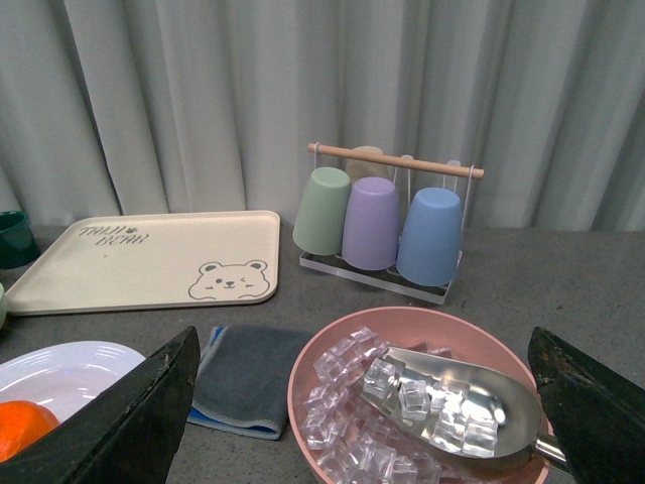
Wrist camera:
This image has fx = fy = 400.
The remaining forward travel before the fingers are even with the pink bowl at (404, 327) is 230 mm.
The sideways correction needed to align the end effector with the pink bowl at (404, 327) is 72 mm to the right.
